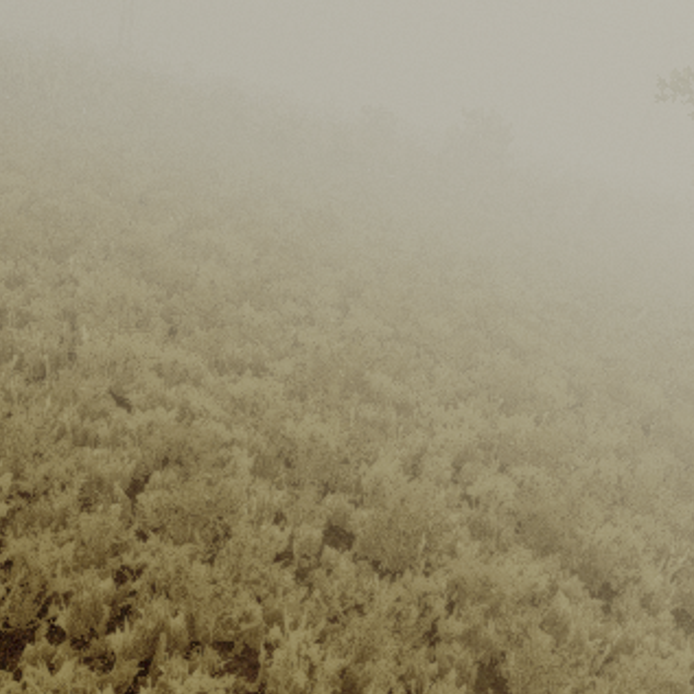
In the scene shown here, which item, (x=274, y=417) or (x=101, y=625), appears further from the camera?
(x=274, y=417)

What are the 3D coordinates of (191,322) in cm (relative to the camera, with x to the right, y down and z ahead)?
(-209, -35, 936)

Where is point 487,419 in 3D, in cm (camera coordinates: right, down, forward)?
(177, 89, 895)

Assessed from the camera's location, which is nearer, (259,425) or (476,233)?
(259,425)

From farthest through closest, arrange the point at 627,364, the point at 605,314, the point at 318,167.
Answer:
the point at 318,167, the point at 605,314, the point at 627,364

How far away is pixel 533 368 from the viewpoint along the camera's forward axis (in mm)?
10744

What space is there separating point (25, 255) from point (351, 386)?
4.97 meters

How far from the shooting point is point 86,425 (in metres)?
6.59

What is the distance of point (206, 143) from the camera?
22.9m

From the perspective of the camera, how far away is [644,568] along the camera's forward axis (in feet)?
21.3

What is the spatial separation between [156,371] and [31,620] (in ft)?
11.8

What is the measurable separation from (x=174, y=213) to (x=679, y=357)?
9.99 m

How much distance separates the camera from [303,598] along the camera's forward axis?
5.58m

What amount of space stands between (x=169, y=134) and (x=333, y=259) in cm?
1130

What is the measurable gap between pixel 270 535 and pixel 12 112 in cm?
1863

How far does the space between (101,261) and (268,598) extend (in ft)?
24.0

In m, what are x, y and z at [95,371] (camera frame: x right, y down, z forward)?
(-2.68, 0.24, 7.43)

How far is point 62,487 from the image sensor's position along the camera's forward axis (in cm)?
611

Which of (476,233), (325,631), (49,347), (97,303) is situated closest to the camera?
(325,631)

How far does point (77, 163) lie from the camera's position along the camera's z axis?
50.7ft

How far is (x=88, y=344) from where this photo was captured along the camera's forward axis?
7553 mm

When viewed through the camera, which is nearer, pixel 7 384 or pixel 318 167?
pixel 7 384
